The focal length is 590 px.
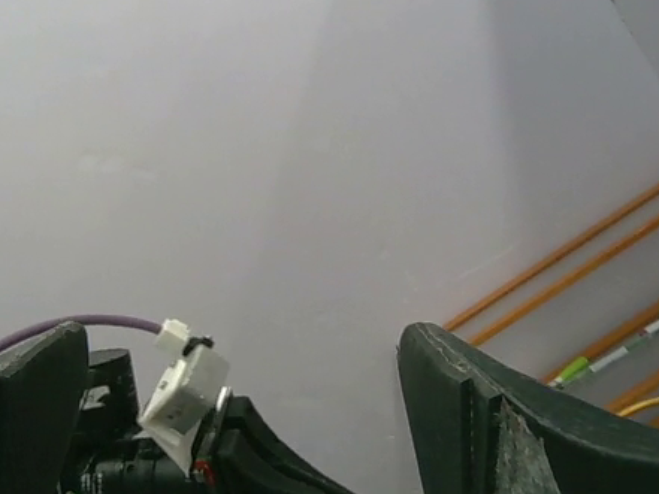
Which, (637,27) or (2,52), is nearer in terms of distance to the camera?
(2,52)

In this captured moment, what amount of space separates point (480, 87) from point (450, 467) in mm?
715

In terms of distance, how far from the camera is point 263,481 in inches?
14.63

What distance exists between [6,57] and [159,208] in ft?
0.838

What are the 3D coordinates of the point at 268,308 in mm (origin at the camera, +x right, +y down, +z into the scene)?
(-78, 78, 739)

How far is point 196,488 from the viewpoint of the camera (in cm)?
35.9

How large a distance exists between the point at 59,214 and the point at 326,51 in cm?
38.6

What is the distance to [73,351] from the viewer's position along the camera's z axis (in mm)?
131

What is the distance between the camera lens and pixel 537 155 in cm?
78.1

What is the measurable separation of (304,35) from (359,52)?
0.072 meters

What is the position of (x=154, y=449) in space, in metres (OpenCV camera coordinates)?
(-0.120, 0.139, 0.388)

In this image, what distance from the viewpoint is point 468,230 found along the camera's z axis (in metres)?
0.772

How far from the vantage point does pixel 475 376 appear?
10.5cm

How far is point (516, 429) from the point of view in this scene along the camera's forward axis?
0.283 feet

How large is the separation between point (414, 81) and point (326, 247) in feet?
0.769

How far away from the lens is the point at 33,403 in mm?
107

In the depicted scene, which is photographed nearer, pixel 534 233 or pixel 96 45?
pixel 96 45

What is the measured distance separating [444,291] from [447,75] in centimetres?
27.3

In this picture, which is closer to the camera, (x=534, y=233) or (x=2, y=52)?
(x=2, y=52)

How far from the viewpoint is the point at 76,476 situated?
0.387 m

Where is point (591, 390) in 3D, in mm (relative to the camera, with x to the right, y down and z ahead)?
(324, 179, 752)
